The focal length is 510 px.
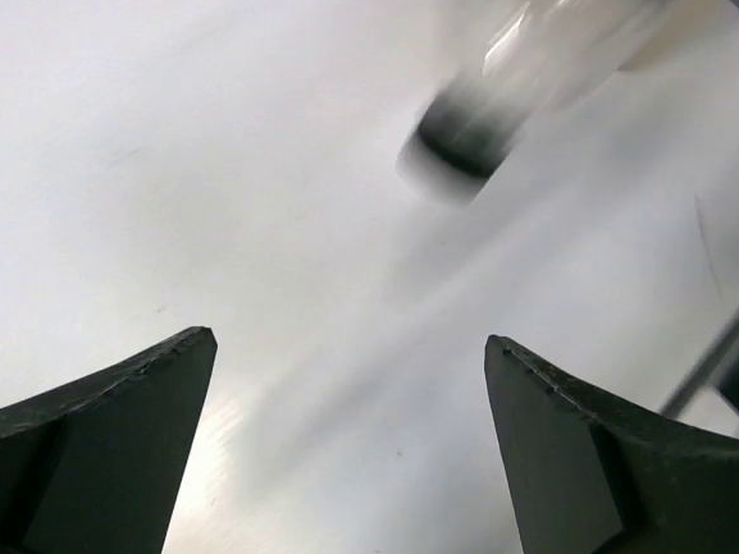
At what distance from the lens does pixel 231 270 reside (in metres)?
0.335

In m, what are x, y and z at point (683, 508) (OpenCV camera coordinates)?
(0.035, 0.026, 0.056)

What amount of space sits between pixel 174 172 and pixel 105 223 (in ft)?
0.188

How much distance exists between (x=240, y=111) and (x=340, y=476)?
26.5 cm

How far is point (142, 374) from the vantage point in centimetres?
10.6

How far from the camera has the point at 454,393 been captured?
0.336 m

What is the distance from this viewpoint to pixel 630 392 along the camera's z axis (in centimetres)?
35.8

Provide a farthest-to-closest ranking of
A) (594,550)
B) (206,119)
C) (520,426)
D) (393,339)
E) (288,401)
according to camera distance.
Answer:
(206,119), (393,339), (288,401), (520,426), (594,550)

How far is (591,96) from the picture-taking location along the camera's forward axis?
0.432 meters

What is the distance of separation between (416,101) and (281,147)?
11.6cm

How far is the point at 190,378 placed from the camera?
13.3 centimetres

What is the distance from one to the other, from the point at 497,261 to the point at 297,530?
22.5 cm

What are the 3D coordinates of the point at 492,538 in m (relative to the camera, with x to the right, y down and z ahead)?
(0.078, 0.165, 0.313)

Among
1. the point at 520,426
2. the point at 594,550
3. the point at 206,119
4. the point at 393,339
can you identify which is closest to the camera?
the point at 594,550

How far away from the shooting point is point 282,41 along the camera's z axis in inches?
15.57

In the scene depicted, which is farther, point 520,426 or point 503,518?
point 503,518

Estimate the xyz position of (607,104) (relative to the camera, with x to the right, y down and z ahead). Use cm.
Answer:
(20.4, -14.8, 43.3)

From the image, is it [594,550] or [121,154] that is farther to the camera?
[121,154]

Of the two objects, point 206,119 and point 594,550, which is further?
point 206,119

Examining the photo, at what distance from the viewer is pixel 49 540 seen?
0.246 ft

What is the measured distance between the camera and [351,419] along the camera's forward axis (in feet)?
1.049

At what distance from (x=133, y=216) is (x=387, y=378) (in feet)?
0.657

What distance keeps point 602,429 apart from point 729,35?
0.567 metres
